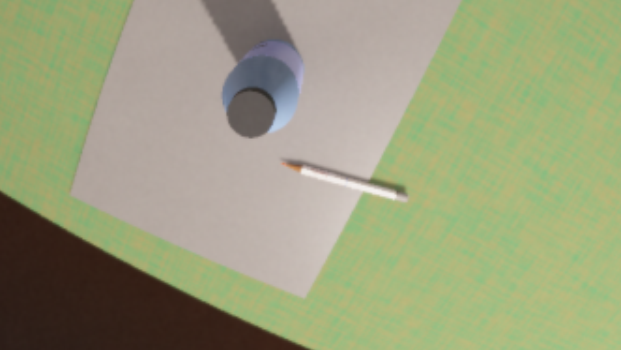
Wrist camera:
est. distance the pencil at column 348, row 182 to the bottle at column 268, row 79 = 18.6 cm.
depth reading for the bottle at column 268, row 79 = 35.8 cm.
the pencil at column 348, row 182 distance to camera = 51.7 cm.
